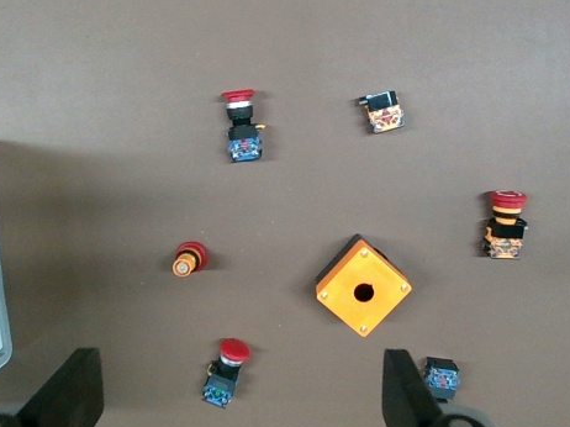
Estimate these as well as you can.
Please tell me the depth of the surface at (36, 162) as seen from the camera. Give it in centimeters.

56.5 centimeters

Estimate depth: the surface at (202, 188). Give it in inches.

22.1 inches

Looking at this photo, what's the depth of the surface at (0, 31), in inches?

21.1 inches

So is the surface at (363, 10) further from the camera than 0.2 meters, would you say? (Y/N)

Y

